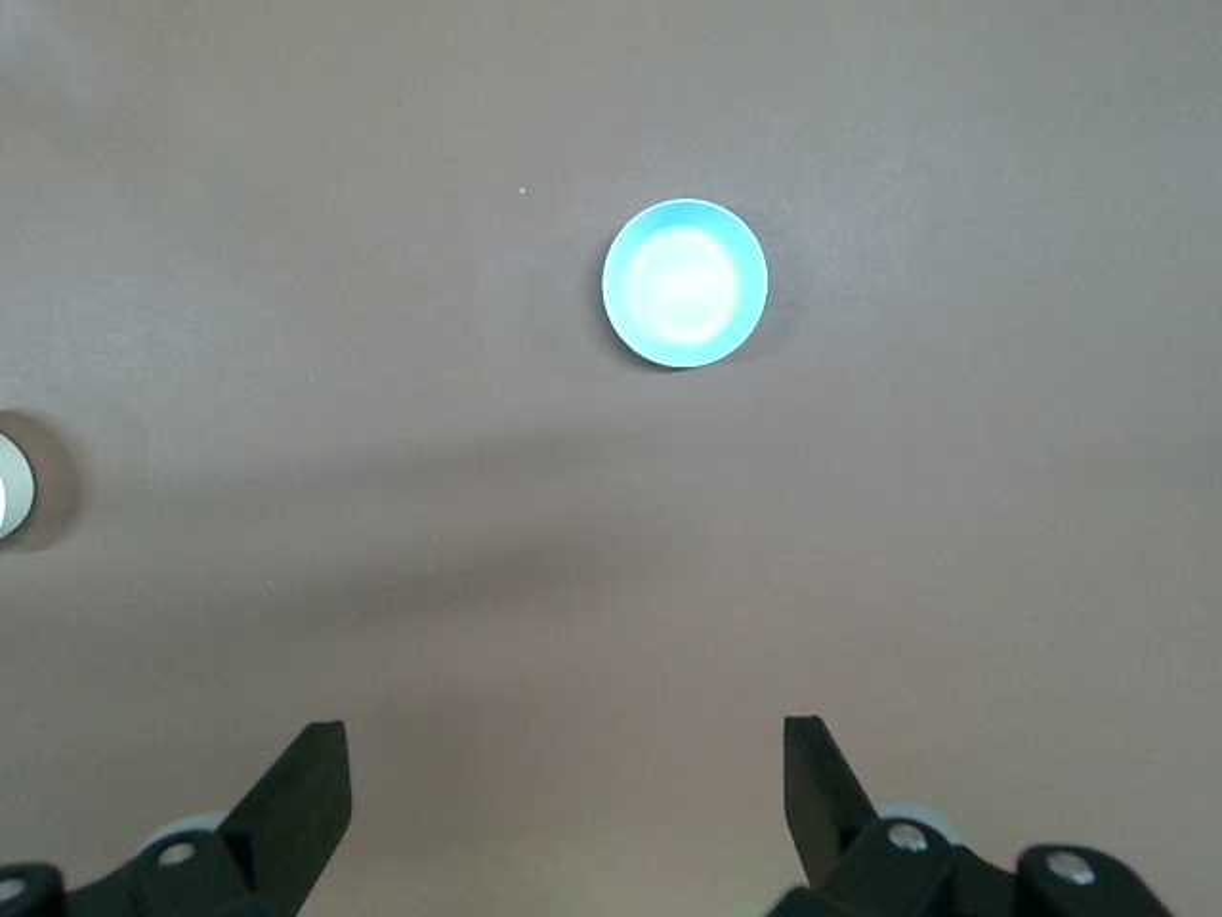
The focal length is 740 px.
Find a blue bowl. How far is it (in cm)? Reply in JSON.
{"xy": [686, 281], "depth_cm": 57.4}
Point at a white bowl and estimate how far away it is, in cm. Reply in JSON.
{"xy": [14, 482], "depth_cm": 57.4}
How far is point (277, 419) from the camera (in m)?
0.60
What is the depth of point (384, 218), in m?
0.57
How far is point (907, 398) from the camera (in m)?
0.59
